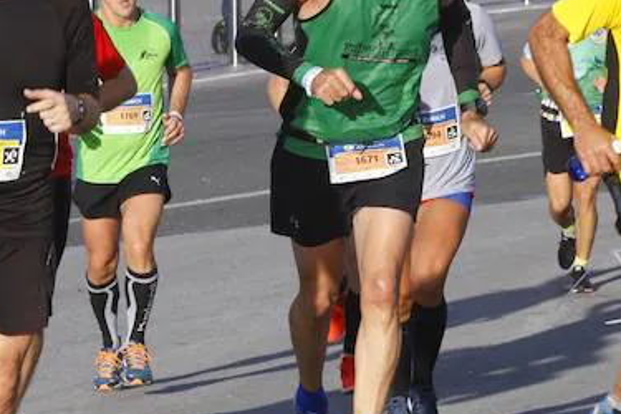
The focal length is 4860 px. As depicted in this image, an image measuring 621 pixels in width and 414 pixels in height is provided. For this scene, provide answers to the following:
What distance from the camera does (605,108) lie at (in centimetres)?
1389

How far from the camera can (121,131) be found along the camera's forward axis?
19365 millimetres

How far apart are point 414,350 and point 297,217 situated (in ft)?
6.55

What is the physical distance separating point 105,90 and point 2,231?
119cm

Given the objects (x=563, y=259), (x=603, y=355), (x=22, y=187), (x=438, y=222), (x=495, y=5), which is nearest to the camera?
(x=22, y=187)

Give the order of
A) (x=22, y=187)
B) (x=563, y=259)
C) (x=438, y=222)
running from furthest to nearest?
(x=563, y=259) > (x=438, y=222) > (x=22, y=187)

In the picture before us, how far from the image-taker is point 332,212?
15.1 m

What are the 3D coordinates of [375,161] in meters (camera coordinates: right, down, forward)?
(0.20, -0.14, 14.86)

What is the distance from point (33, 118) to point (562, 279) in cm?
1164

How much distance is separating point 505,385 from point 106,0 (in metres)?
2.29

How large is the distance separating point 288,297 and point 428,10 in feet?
28.3

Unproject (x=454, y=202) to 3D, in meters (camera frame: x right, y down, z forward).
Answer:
(0.52, -0.01, 17.57)

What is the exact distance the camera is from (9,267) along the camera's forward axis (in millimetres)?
13010

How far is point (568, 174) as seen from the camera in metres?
24.4

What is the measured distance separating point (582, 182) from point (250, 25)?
9436mm

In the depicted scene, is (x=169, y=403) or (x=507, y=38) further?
(x=507, y=38)

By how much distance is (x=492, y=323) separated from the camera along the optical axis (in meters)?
22.2

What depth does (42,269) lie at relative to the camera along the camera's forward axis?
42.9ft

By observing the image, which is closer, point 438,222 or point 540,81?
point 540,81

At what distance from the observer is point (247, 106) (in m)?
38.7

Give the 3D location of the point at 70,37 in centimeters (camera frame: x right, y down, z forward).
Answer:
(-65, -46, 1315)

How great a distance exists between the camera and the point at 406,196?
48.9 feet
